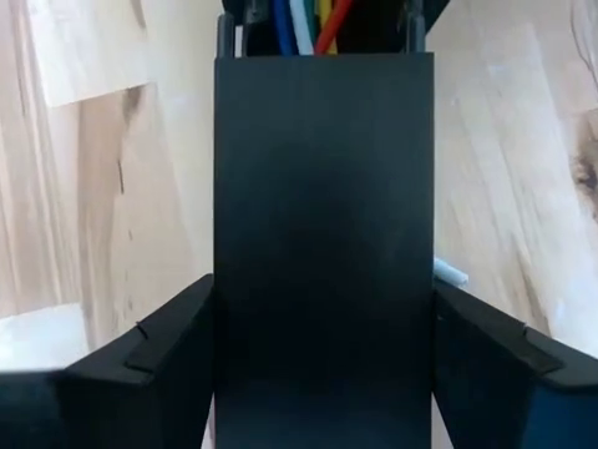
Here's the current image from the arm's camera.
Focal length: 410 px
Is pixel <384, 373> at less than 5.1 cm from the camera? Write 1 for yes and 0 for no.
0

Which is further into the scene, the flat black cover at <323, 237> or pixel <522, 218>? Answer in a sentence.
Pixel <522, 218> is farther.

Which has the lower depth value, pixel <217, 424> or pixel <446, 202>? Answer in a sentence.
That's pixel <217, 424>.

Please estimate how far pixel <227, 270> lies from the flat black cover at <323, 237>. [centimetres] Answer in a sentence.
They're about 2.2 cm apart.

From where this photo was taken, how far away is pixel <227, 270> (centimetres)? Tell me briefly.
Looks like 9.0 cm.

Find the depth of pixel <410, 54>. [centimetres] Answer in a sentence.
It's 8.8 cm away.

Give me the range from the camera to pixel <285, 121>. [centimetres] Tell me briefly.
Depth: 8.9 cm.

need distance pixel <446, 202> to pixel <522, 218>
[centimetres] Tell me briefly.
2.5 cm or so.

